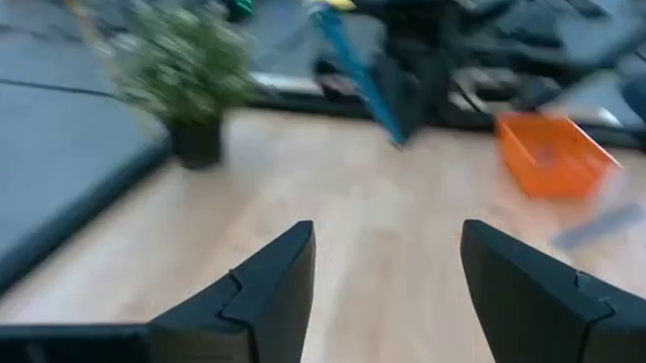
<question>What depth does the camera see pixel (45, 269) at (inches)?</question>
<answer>Around 16.9 in</answer>
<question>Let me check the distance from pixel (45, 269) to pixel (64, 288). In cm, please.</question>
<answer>Around 4.0 cm</answer>
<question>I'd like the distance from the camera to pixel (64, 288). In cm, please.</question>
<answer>Around 40.9 cm</answer>
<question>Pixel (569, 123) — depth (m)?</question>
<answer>Around 0.583 m</answer>
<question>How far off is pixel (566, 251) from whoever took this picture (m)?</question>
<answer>Around 0.433 m</answer>
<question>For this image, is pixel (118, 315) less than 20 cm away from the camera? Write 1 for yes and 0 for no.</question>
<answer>0</answer>
